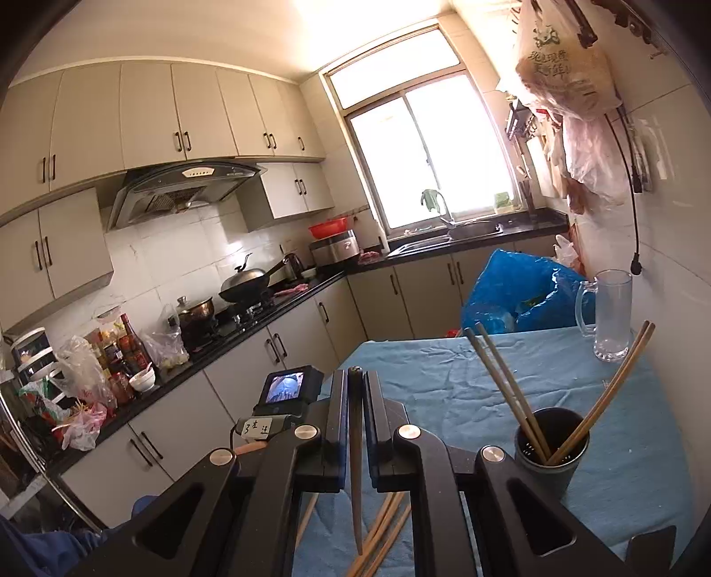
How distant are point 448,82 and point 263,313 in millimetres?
2120

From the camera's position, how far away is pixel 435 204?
169.9cm

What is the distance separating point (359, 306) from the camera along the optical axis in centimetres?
189.7

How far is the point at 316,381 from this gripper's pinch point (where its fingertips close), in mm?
232

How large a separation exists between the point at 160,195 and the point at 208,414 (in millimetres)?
1062

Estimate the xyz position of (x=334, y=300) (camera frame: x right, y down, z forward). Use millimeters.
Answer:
(-99, -43, 1716)

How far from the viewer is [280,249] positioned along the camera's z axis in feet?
6.919

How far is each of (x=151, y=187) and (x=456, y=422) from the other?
134.0 centimetres

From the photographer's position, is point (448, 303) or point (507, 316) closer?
point (507, 316)

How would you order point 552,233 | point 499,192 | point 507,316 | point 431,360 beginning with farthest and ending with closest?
1. point 499,192
2. point 552,233
3. point 507,316
4. point 431,360

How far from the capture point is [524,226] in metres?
1.300

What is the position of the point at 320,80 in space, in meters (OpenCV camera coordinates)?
(-0.267, -2.028, 1.797)

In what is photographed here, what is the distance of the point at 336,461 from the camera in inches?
2.79

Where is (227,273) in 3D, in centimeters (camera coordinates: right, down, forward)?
(-81.8, -23.0, 168.3)

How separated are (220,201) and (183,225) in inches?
13.96

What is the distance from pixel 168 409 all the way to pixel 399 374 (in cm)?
84.2

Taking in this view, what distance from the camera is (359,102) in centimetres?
184.7

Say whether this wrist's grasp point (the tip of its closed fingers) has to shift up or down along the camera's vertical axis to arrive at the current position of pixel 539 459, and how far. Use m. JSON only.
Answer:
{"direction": "down", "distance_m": 0.121}

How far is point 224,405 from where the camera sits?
100.3cm

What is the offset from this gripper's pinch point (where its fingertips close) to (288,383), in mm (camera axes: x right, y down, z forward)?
(-84, 66, 222)

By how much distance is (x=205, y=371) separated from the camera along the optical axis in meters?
0.958

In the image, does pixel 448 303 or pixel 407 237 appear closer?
pixel 448 303

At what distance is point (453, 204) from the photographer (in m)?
1.898

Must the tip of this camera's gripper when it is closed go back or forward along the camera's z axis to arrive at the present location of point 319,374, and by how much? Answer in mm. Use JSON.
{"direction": "forward", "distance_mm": 231}

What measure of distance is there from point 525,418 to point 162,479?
1135mm

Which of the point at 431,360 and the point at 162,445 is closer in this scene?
the point at 431,360

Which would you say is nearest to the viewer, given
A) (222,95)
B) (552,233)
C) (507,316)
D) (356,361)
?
(356,361)
